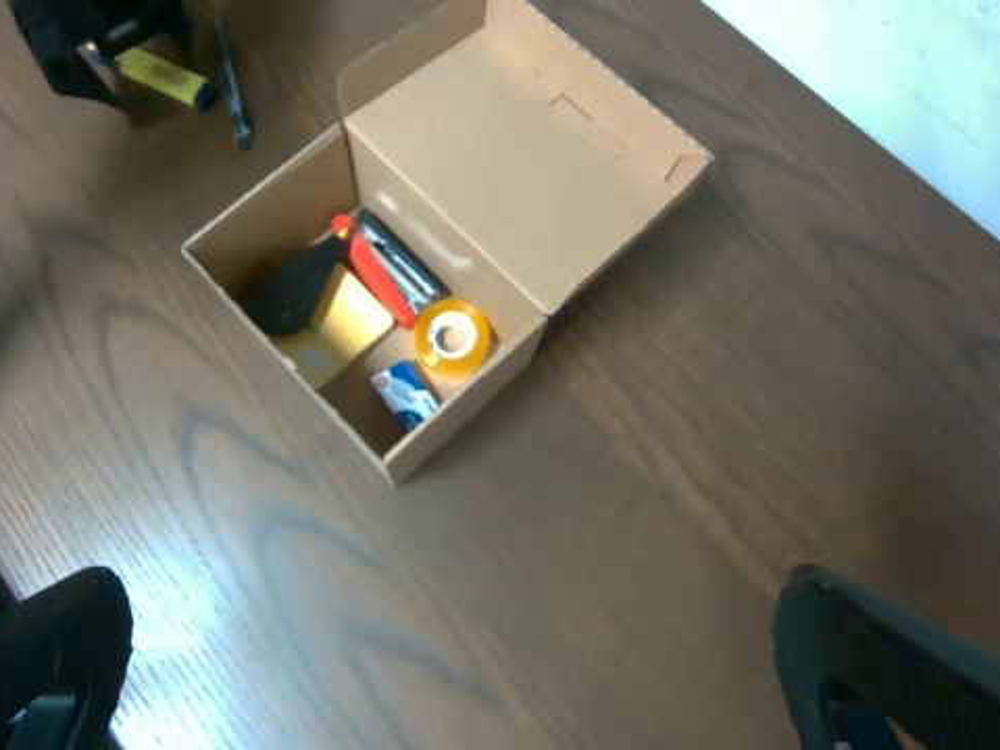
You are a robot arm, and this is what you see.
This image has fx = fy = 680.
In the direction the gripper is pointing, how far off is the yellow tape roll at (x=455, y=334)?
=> 39.6 cm
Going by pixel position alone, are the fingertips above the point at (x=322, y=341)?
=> no
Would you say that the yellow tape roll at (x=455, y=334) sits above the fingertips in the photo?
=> yes
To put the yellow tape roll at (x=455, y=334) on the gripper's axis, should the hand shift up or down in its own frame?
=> down
